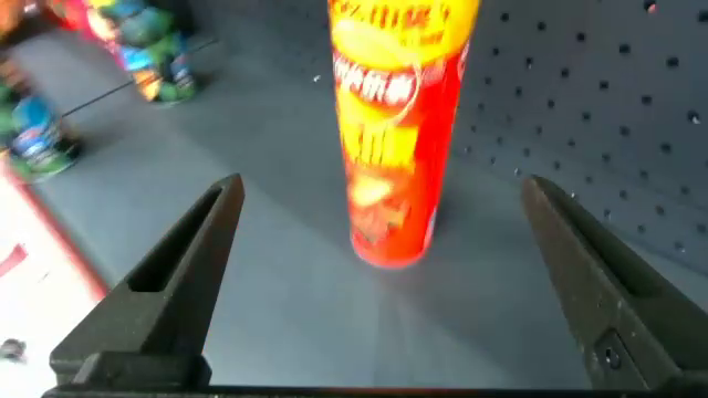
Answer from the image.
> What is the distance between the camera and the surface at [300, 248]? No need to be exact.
That's 0.30 meters.
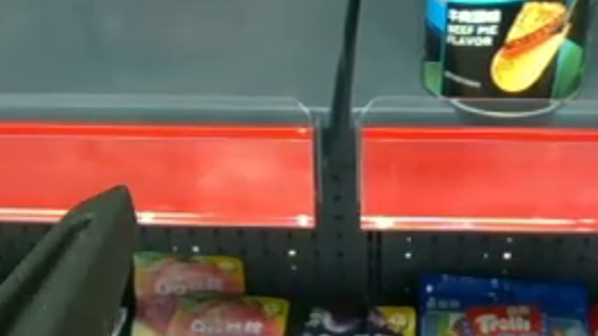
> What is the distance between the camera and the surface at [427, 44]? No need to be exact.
That's 0.30 meters.
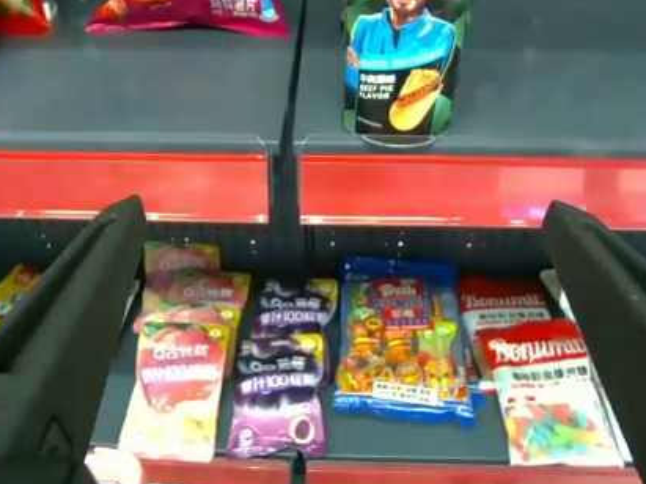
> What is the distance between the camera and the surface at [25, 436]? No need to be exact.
That's 0.07 meters.
